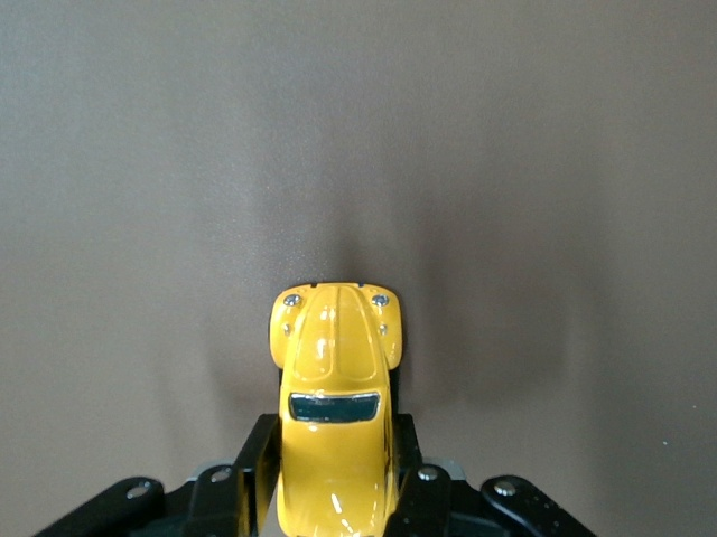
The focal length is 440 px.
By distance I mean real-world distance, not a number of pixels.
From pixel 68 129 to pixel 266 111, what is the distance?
75 millimetres

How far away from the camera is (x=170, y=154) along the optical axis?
6.40 inches

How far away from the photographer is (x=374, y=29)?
15.8 cm

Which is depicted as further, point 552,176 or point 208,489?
point 552,176

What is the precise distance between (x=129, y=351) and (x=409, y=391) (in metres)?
0.11

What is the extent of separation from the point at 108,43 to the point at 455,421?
0.20m

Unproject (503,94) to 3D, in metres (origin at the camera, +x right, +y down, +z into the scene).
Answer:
(0.052, -0.066, 0.160)

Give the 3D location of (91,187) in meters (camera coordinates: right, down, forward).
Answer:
(-0.103, -0.033, 0.164)

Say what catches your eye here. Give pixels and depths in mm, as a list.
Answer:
- car [336,368]: 140 mm

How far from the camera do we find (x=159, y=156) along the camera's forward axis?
16.3 centimetres

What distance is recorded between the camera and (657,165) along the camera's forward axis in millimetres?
162

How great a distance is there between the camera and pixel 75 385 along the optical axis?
0.17 m

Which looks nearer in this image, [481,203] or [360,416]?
[360,416]

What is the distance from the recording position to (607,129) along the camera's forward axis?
0.528 ft

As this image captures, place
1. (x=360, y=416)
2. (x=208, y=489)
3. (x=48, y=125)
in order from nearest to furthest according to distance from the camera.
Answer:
1. (x=208, y=489)
2. (x=360, y=416)
3. (x=48, y=125)

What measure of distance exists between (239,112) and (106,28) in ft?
0.19

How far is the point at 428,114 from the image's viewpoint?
6.33 inches

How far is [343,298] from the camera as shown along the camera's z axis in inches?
5.84
